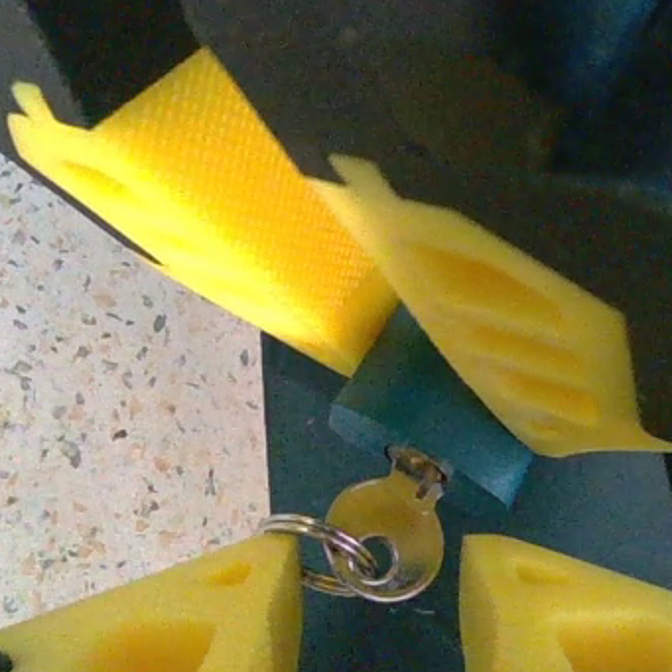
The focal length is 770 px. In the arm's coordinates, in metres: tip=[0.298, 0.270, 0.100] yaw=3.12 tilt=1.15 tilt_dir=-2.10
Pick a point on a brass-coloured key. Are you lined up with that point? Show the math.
Brass-coloured key: at (401, 538)
Going straight down, the gripper lands at: (380, 570)
Error right in the image ≈ 0.000 m
Error up in the image ≈ 0.003 m
Image right, in the arm's axes = (cos(yaw), sin(yaw)) = (cos(3.12), sin(3.12)) = (-1.000, 0.022)
Image up, in the arm's axes = (-sin(yaw), cos(yaw)) = (-0.022, -1.000)
Move = error right × image right + error up × image up = 0.000 × (-1.000, 0.022) + 0.003 × (-0.022, -1.000) = (0.000, -0.003) m
New position = tip + move = (0.298, 0.270) + (0.000, -0.003) = (0.298, 0.267) m
Distance to move = √(0.000² + (-0.003)²) = 0.003 m
Lined up (within 0.02 m)? 0.003 < 0.02, so yes
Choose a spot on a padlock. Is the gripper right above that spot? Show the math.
Padlock: at (430, 404)
Going straight down, the gripper lands at: (380, 570)
Error right in the image ≈ -0.002 m
Error up in the image ≈ 0.018 m
Image right, in the arm's axes = (cos(yaw), sin(yaw)) = (cos(3.12), sin(3.12)) = (-1.000, 0.022)
Image up, in the arm's axes = (-sin(yaw), cos(yaw)) = (-0.022, -1.000)
Move = error right × image right + error up × image up = -0.002 × (-1.000, 0.022) + 0.018 × (-0.022, -1.000) = (0.002, -0.018) m
New position = tip + move = (0.298, 0.270) + (0.002, -0.018) = (0.300, 0.252) m
Distance to move = √(0.002² + (-0.018)²) = 0.018 m
Lined up (within 0.02 m)? 0.018 < 0.02, so yes
